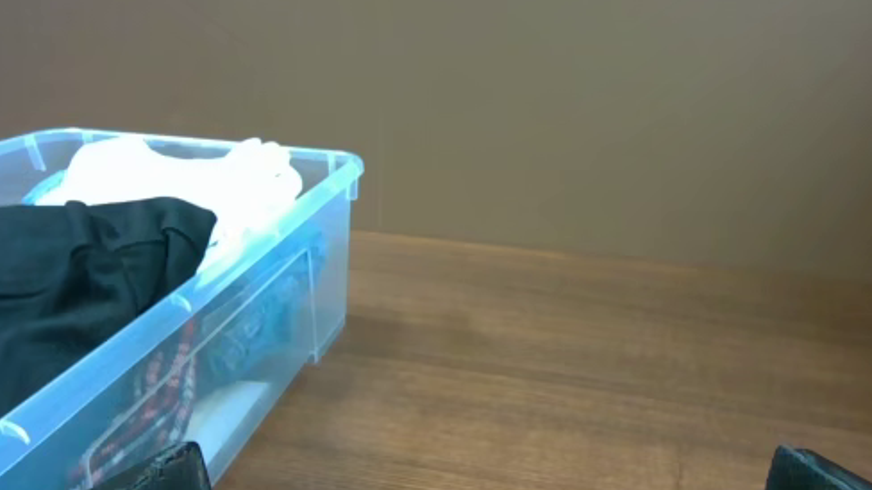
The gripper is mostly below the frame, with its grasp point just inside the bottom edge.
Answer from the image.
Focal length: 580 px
Question: I need to know whether the black cloth near (52, 272) is less than 0.45 metres from the hand's fingertips.
Answer: yes

Question: Horizontal alignment with the container near (251, 319) requires moving which way, left or right?
Answer: left

Question: I need the approach-axis distance from the fingertips to the white cloth near (243, 185). In meters, please.
Answer: 0.313 metres

Question: how far forward along the gripper's axis is the container near (251, 319) relative to the finger tips
In meters, please.
Answer: 0.212 metres

Question: For the next grasp on the white cloth near (243, 185), shift left or shift right?
Answer: left

